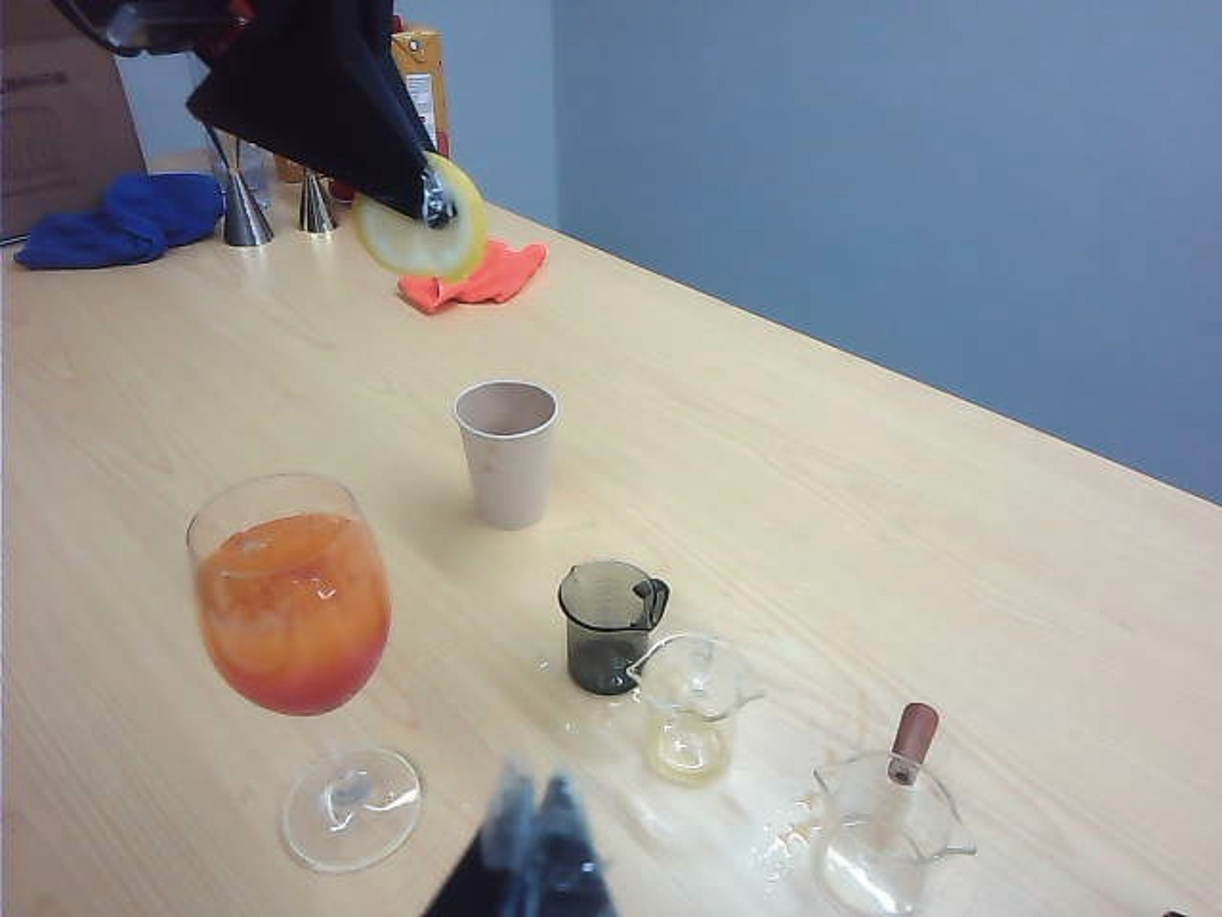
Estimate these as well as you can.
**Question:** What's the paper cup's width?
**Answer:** I'd put it at 58 mm.

